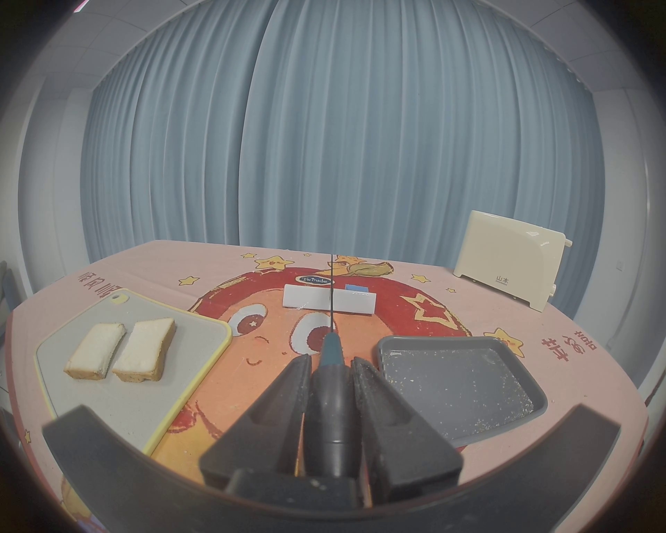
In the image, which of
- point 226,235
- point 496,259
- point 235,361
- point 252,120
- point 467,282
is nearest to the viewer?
point 235,361

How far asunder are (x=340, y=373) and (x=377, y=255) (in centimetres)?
91.5

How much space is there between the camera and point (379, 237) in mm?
918

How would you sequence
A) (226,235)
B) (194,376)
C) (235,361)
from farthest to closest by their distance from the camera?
(226,235), (235,361), (194,376)

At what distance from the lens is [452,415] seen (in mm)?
94

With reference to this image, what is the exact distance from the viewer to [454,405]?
102 millimetres

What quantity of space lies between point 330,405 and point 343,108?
1.08m

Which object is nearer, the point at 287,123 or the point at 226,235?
the point at 287,123

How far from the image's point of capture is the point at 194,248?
421 millimetres

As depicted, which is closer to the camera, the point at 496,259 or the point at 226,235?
the point at 496,259

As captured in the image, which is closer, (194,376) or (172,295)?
(194,376)

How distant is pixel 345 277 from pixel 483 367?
25.0 cm

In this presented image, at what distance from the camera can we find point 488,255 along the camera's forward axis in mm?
312

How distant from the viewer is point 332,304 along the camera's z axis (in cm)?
21.7

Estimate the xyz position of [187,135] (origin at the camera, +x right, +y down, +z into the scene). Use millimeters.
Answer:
(-913, -823, 783)

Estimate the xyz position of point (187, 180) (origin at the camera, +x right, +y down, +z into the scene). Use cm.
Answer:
(-92.9, -55.0, 89.5)

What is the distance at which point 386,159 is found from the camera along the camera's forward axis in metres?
0.79

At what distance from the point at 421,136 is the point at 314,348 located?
1.04m

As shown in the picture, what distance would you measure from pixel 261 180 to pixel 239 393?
0.99 m

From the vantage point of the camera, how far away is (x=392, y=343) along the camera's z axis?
161 mm

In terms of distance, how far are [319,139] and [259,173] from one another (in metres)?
0.36

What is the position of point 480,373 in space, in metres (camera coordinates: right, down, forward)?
(0.142, 0.103, 0.127)

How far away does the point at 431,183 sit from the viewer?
31.33 inches
